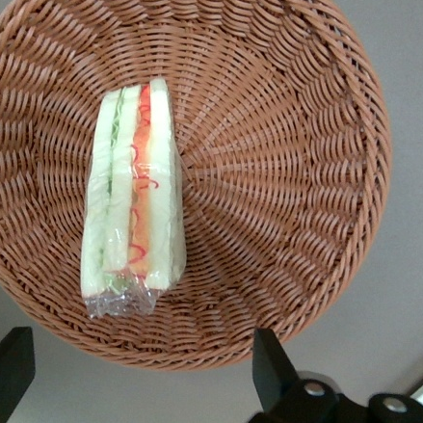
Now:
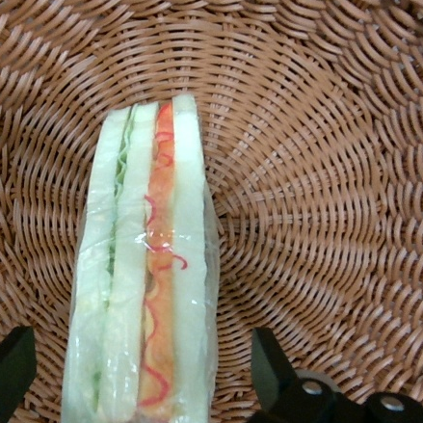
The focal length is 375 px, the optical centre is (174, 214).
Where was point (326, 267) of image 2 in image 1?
[268, 203]
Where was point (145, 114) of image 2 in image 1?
[132, 93]
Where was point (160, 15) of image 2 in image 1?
[140, 23]
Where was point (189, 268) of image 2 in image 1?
[159, 187]
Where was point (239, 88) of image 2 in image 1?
[198, 73]
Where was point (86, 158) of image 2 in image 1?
[90, 128]
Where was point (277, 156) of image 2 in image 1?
[227, 121]
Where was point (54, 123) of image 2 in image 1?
[66, 104]
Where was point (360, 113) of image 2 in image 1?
[286, 88]
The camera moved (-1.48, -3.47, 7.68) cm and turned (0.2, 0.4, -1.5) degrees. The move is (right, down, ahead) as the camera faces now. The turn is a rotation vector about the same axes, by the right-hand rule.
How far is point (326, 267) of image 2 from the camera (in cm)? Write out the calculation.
Same point in image 1: (268, 203)
Lens distortion: small
Without the rotation = (268, 203) rotated by (-0.2, -0.4, 1.5) degrees = (265, 207)
Shift in x = 265 - 326 = -61 px
Pixels from centre = 265 - 174 = 91 px
Depth = (focal length * move right - pixels from centre * move ahead) / shift = (375 * (-1.48) - 91 * 7.68) / (-61) = (-555 - 698.88) / (-61) = -1253.88 / (-61) = 20.6 cm
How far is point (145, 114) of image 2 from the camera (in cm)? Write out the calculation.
Same point in image 1: (132, 93)
Lens distortion: small
Without the rotation = (132, 93) rotated by (-0.2, -0.4, 1.5) degrees = (133, 93)
Shift in y = 93 - 114 = -21 px
Pixels from centre = 93 - 214 = -121 px
Depth = (focal length * move down - pixels from centre * move ahead) / shift = (375 * (-3.47) - (-121) * 7.68) / (-21) = (-1301.25 - (-929.28)) / (-21) = -371.97 / (-21) = 17.7 cm
